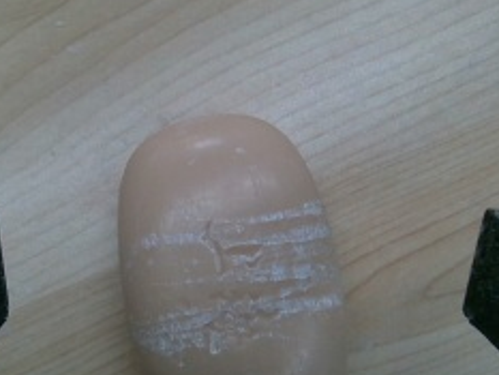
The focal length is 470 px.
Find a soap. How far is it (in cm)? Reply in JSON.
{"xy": [230, 303], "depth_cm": 11.5}
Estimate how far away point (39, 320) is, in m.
0.144
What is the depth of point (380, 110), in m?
0.146
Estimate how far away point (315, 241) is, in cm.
11.9
